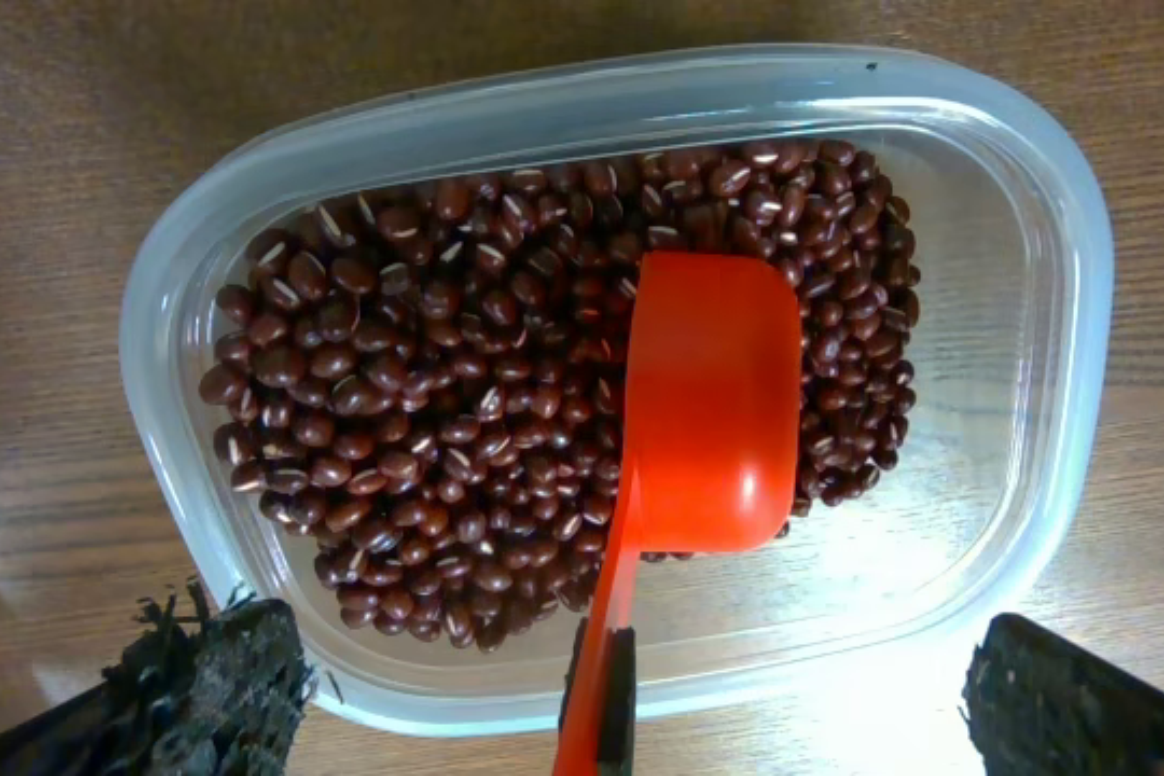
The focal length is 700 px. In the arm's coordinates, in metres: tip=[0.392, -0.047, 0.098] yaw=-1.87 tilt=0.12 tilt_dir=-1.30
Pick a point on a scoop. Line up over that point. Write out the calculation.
Scoop: at (712, 378)
Spot straight below the gripper: (624, 477)
Error right in the picture ≈ 0.014 m
Error up in the picture ≈ 0.026 m
Picture right, in the arm's axes = (cos(yaw), sin(yaw)) = (cos(-1.87), sin(-1.87)) = (-0.295, -0.956)
Picture up, in the arm's axes = (-sin(yaw), cos(yaw)) = (0.956, -0.295)
Move = error right × picture right + error up × picture up = 0.014 × (-0.295, -0.956) + 0.026 × (0.956, -0.295) = (0.021, -0.021) m
Goal = tip + move = (0.392, -0.047) + (0.021, -0.021) = (0.413, -0.068) m
Length of the move = √(0.021² + (-0.021)²) = 0.030 m
Lined up before the move (within 0.02 m)? 0.030 ≥ 0.02, so no
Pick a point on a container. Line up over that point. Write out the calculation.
Container: at (880, 589)
Spot straight below the gripper: (624, 477)
Error right in the picture ≈ 0.087 m
Error up in the picture ≈ -0.078 m
Picture right, in the arm's axes = (cos(yaw), sin(yaw)) = (cos(-1.87), sin(-1.87)) = (-0.295, -0.956)
Picture up, in the arm's axes = (-sin(yaw), cos(yaw)) = (0.956, -0.295)
Move = error right × picture right + error up × picture up = 0.087 × (-0.295, -0.956) + (-0.078) × (0.956, -0.295) = (-0.100, -0.060) m
Goal = tip + move = (0.392, -0.047) + (-0.100, -0.060) = (0.292, -0.107) m
Length of the move = √((-0.100)² + (-0.060)²) = 0.117 m
Lined up before the move (within 0.02 m)? 0.117 ≥ 0.02, so no
